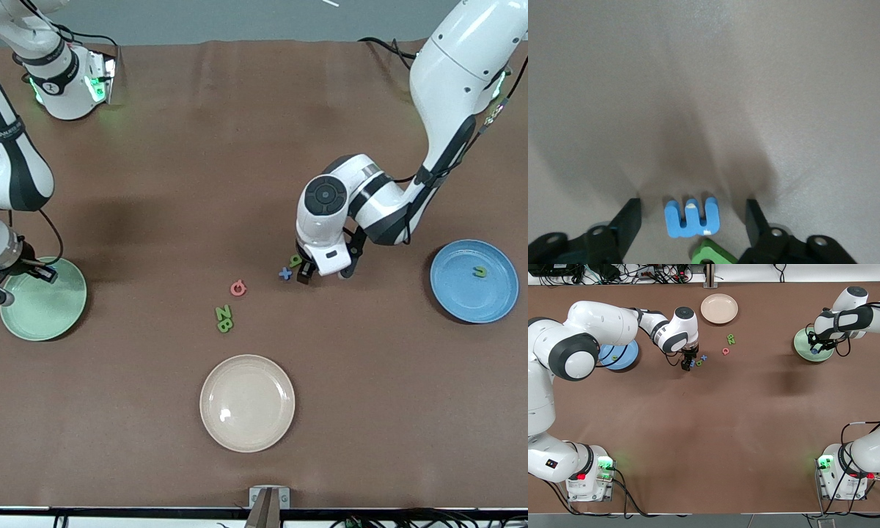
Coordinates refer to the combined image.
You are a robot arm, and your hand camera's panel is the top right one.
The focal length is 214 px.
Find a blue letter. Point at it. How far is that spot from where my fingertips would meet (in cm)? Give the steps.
Where the fingertips would meet: at (692, 214), depth: about 16.4 cm
Blue letter: at (691, 218), depth: about 14.3 cm
Forward = object depth - fingertip depth = 14.3 - 16.4 = -2.1 cm
Right of the fingertips: about 0.1 cm
Down from the fingertips: about -0.6 cm
Straight-line distance = sqrt(forward^2 + right^2 + down^2) = sqrt((-2.1)^2 + 0.1^2 + (-0.6)^2) = 2.2 cm
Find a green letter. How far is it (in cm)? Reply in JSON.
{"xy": [712, 256], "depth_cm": 14.6}
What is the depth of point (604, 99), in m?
0.14
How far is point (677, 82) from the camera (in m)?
0.14
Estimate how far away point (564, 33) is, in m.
0.14
